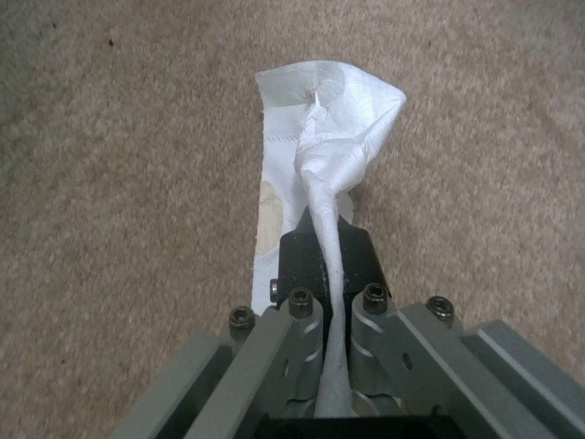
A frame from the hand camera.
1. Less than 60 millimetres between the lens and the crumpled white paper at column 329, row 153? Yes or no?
no
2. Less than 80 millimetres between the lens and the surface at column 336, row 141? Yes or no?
no
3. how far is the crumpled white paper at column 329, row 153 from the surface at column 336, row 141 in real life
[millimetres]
7 millimetres
